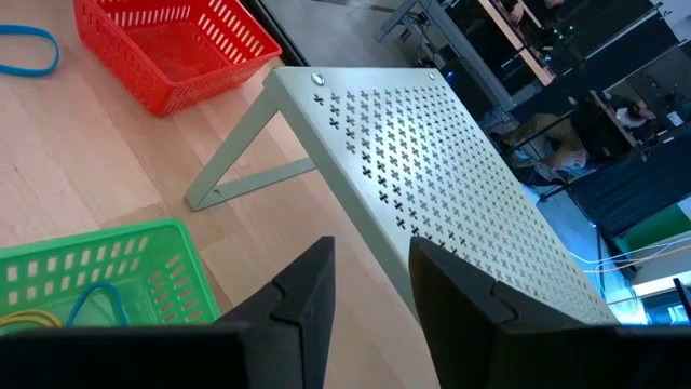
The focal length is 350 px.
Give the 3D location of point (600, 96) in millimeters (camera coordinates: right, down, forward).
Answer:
(2025, -755, 2741)

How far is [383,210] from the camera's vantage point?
183 mm

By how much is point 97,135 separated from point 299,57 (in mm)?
279

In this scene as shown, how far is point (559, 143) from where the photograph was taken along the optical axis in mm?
3002

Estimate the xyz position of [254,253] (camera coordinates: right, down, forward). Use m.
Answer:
(-0.076, 0.052, 0.299)

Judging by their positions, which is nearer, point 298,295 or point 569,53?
point 298,295

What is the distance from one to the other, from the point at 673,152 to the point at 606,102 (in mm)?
1267

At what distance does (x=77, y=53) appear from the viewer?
0.935 ft

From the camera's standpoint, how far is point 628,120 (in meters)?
2.65

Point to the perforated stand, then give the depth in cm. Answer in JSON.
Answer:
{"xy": [432, 141], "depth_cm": 26.8}

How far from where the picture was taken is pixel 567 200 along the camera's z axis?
3.86m

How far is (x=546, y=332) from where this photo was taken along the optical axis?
0.158ft

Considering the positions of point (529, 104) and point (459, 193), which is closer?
point (459, 193)

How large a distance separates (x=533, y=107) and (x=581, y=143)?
481mm

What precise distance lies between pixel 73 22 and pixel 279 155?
0.21 metres

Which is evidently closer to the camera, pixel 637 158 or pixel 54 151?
pixel 54 151

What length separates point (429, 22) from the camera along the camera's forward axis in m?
2.99

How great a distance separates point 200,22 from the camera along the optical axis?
0.39 metres

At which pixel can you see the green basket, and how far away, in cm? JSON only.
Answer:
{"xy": [97, 270], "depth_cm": 20.2}
